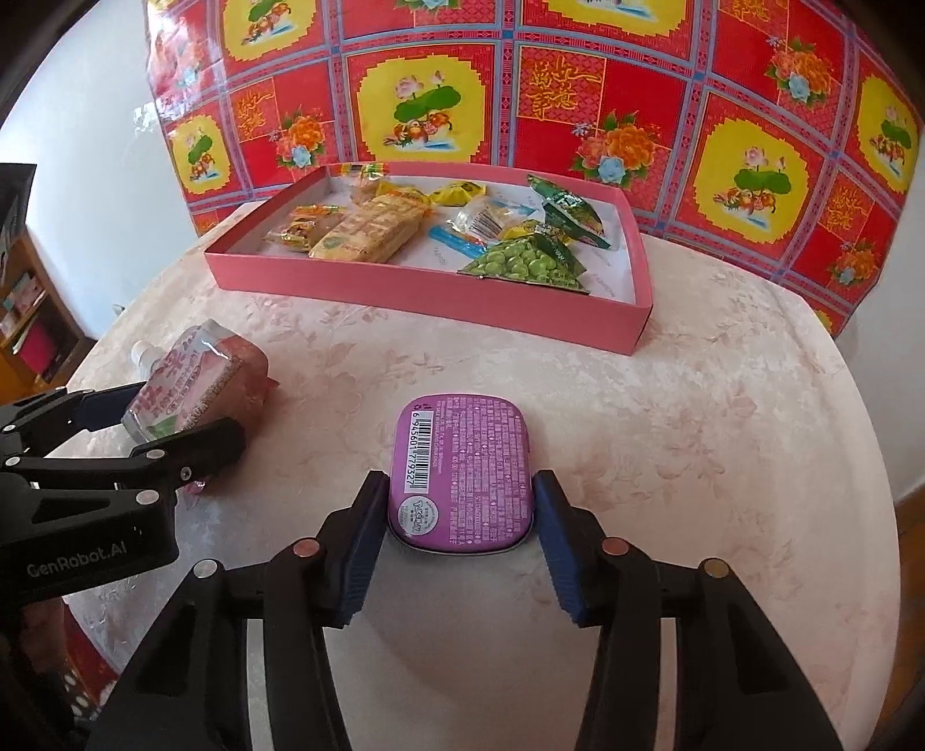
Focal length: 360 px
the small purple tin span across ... 0.045 m
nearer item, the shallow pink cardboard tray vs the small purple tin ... The small purple tin
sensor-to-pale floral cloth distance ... 0.136 m
